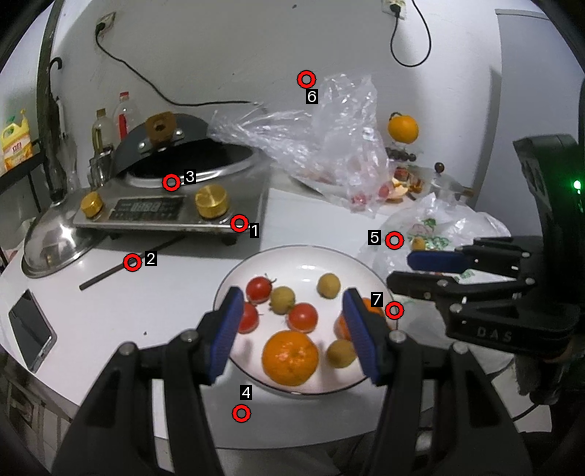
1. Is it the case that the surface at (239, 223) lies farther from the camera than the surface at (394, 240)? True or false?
false
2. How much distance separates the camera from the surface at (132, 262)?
~269 mm
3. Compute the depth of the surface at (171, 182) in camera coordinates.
~297 mm
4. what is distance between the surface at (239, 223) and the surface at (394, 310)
~190 mm
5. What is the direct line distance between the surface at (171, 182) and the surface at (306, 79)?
~514 mm
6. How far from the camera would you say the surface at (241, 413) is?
~136 mm
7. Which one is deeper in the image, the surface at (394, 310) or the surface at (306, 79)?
the surface at (306, 79)
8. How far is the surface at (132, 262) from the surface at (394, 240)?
~395 mm
